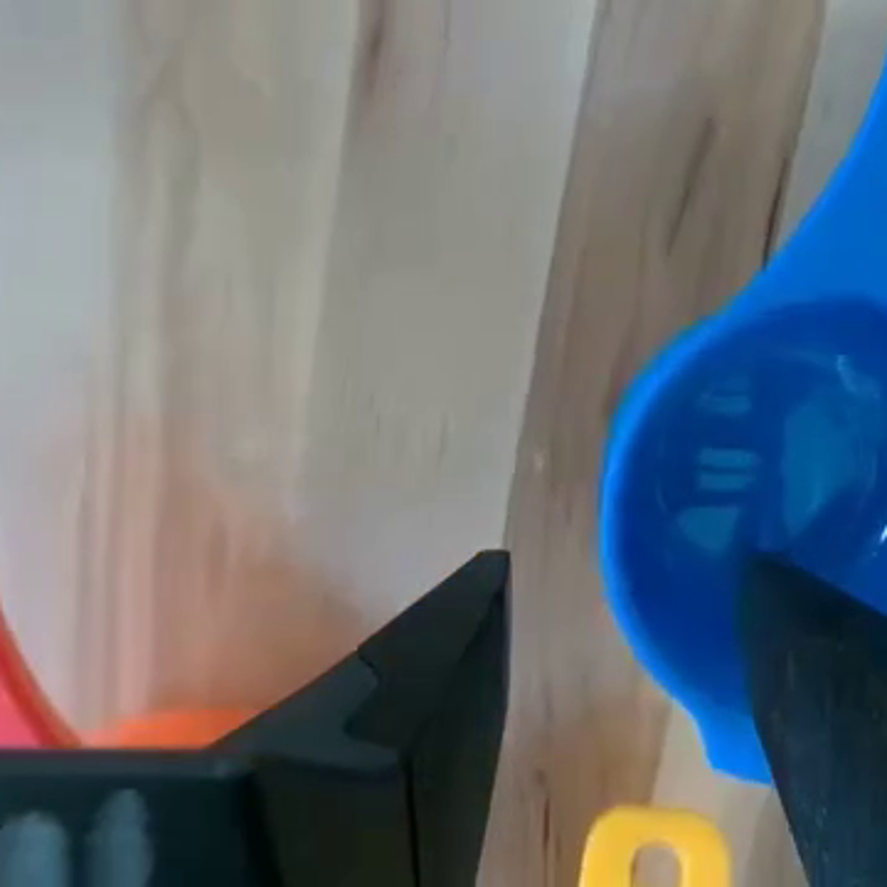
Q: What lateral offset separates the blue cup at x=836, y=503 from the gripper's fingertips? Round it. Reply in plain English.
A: 0.04 m to the right, approximately.
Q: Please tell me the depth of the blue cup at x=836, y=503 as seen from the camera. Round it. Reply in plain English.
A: Depth: 0.16 m.
